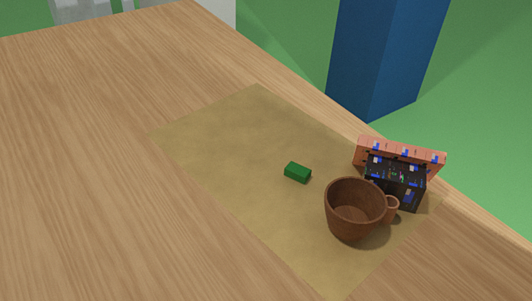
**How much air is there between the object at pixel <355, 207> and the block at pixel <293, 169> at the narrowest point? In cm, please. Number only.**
7.4

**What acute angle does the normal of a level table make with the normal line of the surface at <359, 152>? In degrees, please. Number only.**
62

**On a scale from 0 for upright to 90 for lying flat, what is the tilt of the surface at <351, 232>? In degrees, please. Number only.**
14

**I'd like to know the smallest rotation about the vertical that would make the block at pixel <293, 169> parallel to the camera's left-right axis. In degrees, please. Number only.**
32

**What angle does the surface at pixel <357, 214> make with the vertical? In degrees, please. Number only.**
90

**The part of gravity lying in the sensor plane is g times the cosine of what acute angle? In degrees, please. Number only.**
42

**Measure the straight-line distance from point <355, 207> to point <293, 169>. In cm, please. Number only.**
14.2

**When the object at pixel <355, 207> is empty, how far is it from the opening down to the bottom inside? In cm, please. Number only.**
6.1

